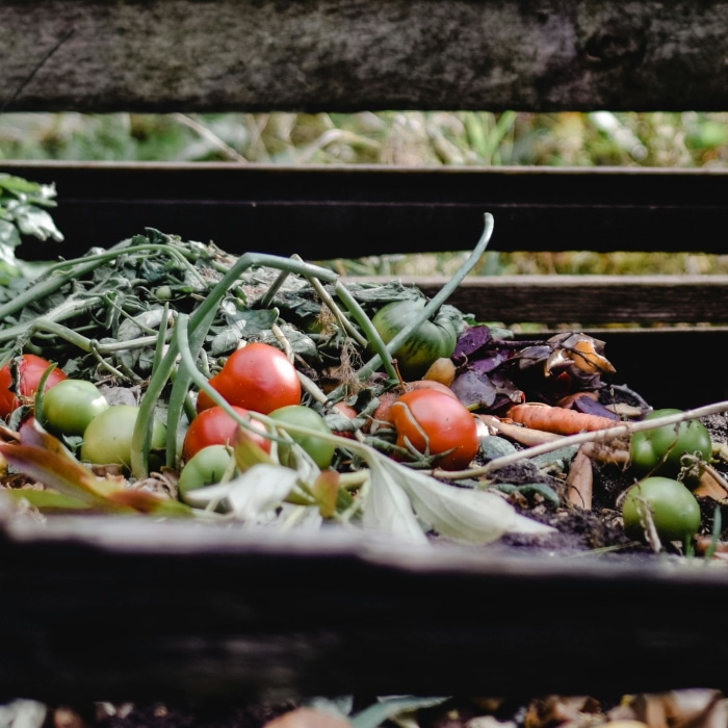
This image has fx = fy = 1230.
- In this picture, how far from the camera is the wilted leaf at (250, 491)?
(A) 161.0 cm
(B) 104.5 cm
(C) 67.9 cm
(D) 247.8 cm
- (C) 67.9 cm
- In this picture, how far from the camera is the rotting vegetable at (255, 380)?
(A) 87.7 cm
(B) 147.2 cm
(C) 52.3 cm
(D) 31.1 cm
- (A) 87.7 cm
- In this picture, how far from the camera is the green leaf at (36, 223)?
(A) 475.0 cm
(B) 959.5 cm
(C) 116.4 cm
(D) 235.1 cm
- (C) 116.4 cm
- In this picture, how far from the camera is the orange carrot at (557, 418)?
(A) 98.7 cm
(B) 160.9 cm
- (A) 98.7 cm
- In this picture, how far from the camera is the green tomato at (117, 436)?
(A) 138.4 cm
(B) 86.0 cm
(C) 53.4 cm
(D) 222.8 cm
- (B) 86.0 cm
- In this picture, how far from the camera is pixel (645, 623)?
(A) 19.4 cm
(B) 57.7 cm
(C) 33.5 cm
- (B) 57.7 cm
